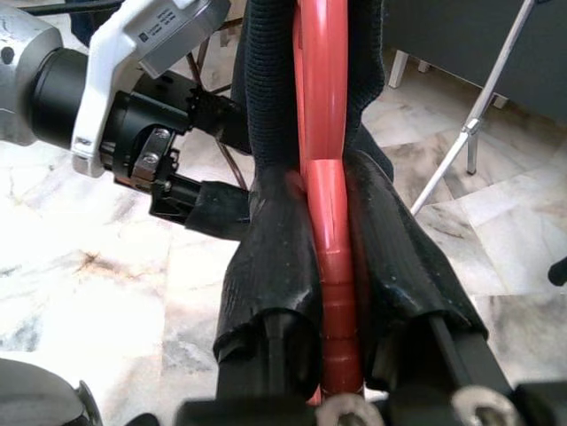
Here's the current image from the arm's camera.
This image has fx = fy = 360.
Operator: Need the farther of the point at <431, 149> and the point at <77, 374> from the camera.
Robot: the point at <431, 149>
Operator: Need the farther of the point at <20, 180> and the point at <476, 269> from the camera.
Robot: the point at <20, 180>
Operator: Need the farther of the point at <494, 222> and the point at <509, 326> from the camera.
Robot: the point at <494, 222>
Operator: Tell me the distance from the camera to the point at <143, 311>.
Robot: 35.2 in
Operator: So how far is the point at <143, 311> from the point at <20, 180>?
Robot: 27.1 in
